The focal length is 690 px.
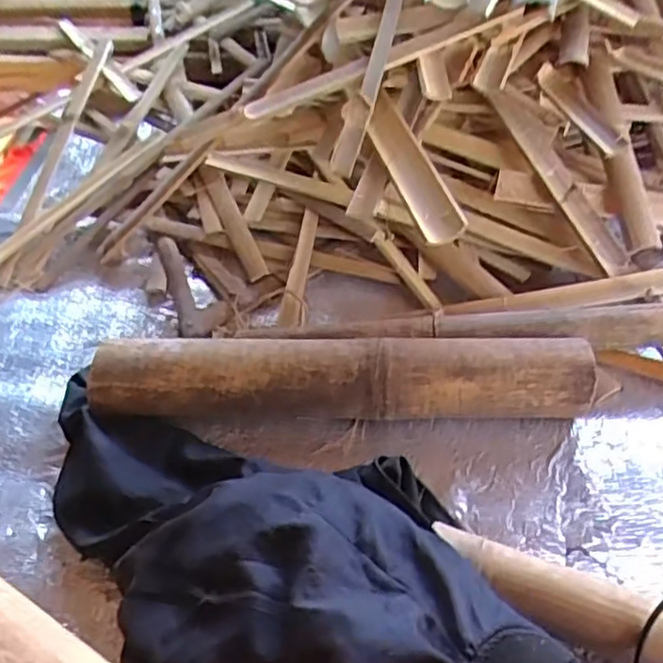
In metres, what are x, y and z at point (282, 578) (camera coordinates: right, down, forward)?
(-0.036, 0.182, 0.506)

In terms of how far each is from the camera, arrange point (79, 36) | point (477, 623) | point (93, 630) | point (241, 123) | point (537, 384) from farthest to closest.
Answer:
point (79, 36) → point (241, 123) → point (537, 384) → point (93, 630) → point (477, 623)

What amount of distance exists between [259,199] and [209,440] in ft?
1.276

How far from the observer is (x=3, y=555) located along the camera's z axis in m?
0.676

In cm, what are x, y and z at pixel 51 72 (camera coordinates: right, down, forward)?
(-52.4, -48.4, 128.8)

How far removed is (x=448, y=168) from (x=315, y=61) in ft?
0.748

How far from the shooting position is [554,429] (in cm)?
73.4

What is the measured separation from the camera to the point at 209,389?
2.358ft

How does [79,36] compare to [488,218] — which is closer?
[488,218]

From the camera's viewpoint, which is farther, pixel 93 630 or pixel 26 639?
pixel 93 630

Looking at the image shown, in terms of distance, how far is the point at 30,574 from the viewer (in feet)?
2.180

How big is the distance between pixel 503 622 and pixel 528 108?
621 millimetres

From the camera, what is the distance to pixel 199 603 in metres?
0.500

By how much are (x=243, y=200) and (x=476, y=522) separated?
0.571 metres

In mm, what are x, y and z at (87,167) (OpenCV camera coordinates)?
(-420, -282, 1182)

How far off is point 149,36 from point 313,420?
32.26 inches

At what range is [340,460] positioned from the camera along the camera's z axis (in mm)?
736

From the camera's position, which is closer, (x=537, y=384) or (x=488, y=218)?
(x=537, y=384)

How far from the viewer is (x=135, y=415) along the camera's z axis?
0.737 metres

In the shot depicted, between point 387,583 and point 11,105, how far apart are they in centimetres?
170.2

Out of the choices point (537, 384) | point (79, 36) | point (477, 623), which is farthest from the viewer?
point (79, 36)

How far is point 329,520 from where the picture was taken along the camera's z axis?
0.534 metres

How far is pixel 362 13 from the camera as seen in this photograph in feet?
2.946
